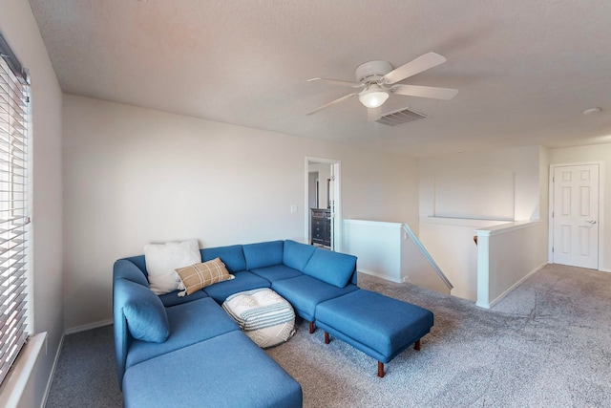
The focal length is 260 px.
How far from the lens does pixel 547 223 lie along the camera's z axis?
17.8 ft

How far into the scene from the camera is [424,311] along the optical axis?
7.49 feet

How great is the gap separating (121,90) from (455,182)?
647 centimetres

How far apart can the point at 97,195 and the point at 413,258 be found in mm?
4412

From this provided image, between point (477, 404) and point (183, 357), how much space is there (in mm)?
1940

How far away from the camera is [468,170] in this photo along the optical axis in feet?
19.6

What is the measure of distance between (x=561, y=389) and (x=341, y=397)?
161cm

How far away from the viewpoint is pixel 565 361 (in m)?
2.21

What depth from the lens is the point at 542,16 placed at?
1522 mm

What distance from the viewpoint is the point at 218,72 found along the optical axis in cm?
221

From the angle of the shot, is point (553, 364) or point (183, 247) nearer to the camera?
point (553, 364)

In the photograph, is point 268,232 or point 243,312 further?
point 268,232

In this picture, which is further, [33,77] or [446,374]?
[446,374]

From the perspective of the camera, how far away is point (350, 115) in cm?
332

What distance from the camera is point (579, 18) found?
1.54 meters

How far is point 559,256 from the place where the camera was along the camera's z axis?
5340 millimetres

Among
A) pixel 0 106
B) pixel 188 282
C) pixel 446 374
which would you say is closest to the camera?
pixel 0 106

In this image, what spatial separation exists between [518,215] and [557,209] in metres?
0.87

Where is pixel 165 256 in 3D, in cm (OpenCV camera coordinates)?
(-155, 58, 290)

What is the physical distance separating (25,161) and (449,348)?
3.43m

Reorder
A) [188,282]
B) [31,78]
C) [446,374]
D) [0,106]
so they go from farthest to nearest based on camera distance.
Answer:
[188,282], [446,374], [31,78], [0,106]

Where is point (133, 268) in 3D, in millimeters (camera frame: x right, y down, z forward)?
(-1636, 607, 2486)

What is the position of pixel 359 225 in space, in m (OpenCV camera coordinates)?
(0.98, 0.38, 4.78)
